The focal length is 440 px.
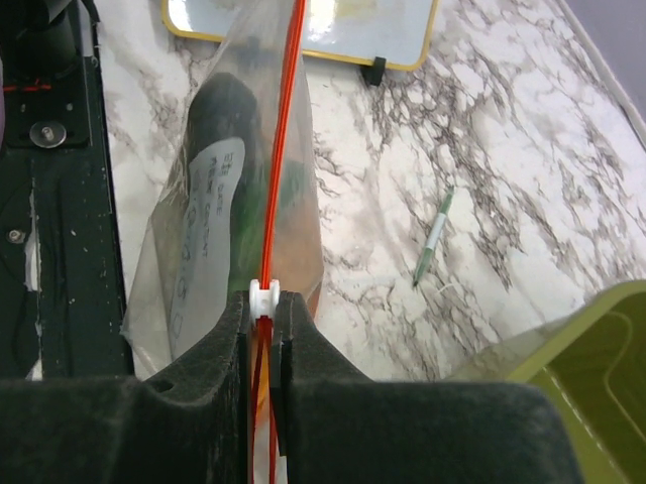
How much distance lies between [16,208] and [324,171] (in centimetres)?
28.6

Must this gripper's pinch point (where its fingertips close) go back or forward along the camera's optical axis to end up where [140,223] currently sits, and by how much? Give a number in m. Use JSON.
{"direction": "forward", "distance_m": 0.230}

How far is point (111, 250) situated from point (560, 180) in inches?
20.79

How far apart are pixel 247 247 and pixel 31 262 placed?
0.860 feet

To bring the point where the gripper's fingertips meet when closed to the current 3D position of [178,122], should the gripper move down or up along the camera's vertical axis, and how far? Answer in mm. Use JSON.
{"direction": "up", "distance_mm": 139}

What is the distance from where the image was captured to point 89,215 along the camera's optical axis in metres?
0.366

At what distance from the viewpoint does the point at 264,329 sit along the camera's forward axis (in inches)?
4.90

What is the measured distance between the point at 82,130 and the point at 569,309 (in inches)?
20.90

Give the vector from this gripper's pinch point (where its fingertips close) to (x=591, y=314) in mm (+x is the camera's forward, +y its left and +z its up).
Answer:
(126, -180, -24)

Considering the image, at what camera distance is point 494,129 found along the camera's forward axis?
0.568 meters

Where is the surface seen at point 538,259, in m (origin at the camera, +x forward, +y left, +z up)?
(0.506, -0.239, -0.020)

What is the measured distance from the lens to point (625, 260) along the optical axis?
54.8 cm

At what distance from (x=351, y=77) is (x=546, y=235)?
294mm

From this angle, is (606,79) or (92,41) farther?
(606,79)

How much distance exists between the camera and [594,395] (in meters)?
0.400

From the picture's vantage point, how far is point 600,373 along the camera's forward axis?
0.386m

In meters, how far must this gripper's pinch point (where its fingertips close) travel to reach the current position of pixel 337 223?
0.298

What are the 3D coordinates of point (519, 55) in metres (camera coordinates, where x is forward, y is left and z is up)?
(0.647, -0.280, 0.267)

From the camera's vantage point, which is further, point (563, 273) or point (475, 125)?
point (475, 125)

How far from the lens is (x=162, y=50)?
0.457 metres

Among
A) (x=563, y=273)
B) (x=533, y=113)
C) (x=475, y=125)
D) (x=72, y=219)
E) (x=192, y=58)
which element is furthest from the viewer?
(x=533, y=113)

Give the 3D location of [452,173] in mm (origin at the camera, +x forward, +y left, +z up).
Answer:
(516, -148, 79)

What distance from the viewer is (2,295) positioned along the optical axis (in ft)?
1.042

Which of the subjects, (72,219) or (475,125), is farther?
(475,125)

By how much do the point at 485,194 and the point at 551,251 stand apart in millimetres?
99

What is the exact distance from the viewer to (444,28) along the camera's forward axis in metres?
0.621

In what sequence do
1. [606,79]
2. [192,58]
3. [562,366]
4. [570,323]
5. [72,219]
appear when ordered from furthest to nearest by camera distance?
[606,79], [192,58], [562,366], [72,219], [570,323]
